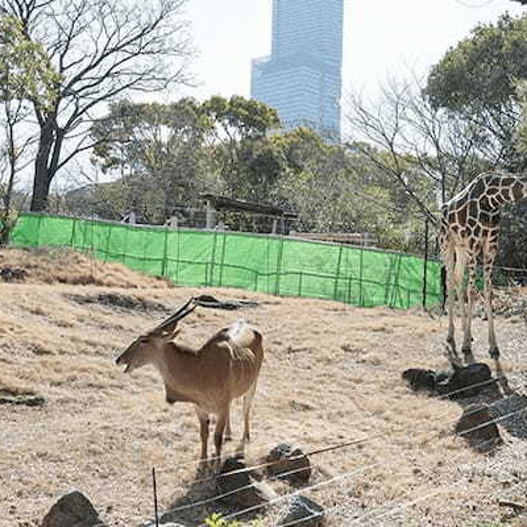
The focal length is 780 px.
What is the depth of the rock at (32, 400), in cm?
848.0
